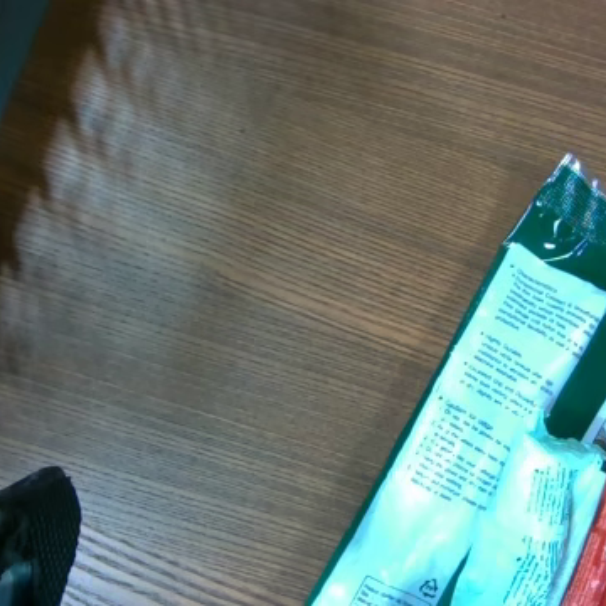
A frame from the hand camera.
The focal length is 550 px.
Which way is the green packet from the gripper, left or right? Right.
